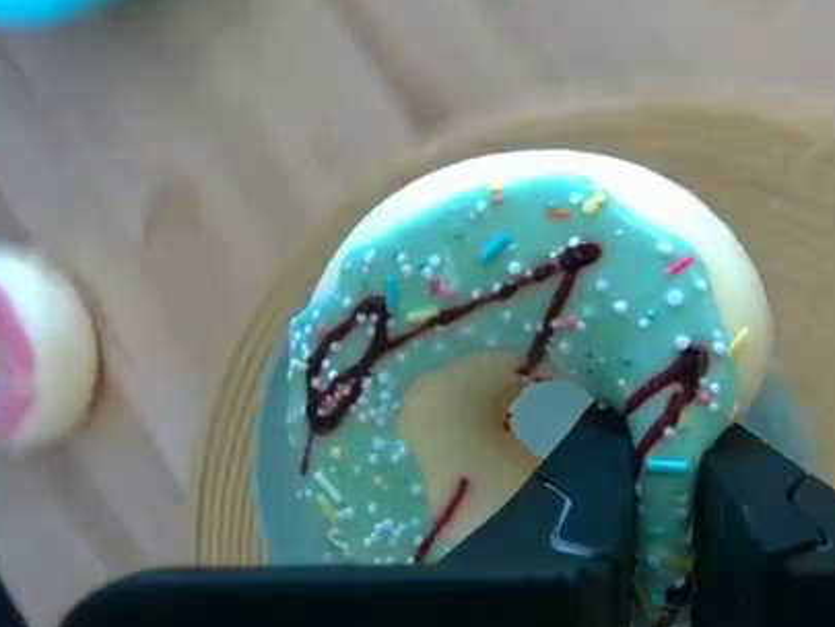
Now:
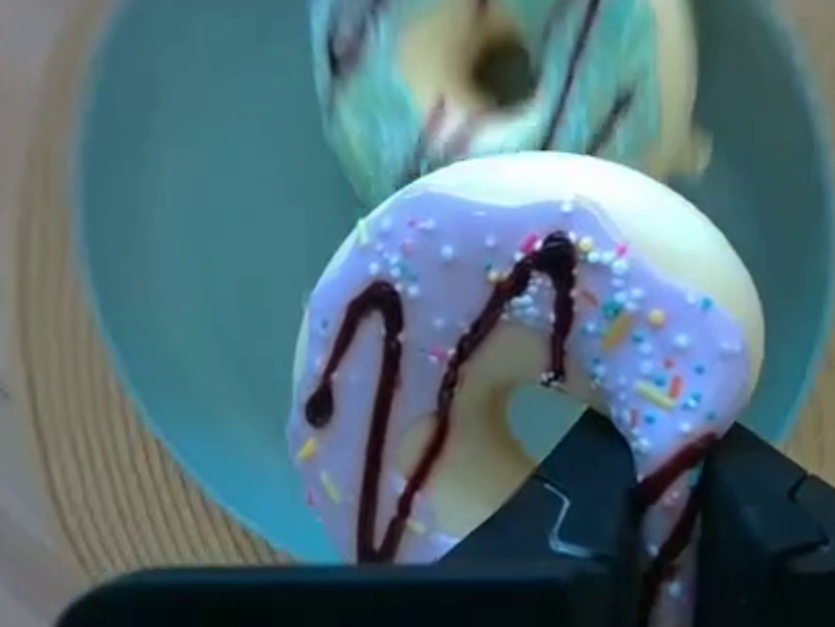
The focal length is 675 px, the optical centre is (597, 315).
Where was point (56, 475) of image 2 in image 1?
hidden
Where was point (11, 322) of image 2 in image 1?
[196, 457]
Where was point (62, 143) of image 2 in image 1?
[259, 347]
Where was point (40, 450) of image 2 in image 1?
[195, 554]
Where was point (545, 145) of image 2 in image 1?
hidden
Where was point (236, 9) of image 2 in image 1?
hidden
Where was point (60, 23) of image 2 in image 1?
[277, 263]
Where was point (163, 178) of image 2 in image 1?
hidden
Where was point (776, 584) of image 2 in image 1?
on the gripper
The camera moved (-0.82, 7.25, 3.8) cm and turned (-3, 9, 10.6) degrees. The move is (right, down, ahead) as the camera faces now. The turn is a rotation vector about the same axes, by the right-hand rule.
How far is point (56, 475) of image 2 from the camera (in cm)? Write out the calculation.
Match in image 1: hidden, so can't triangulate
Depth ≈ 21.1 cm
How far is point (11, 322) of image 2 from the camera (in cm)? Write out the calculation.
Match in image 1: (196, 457)
Lens distortion: too large to triangulate
Depth ≈ 20.2 cm
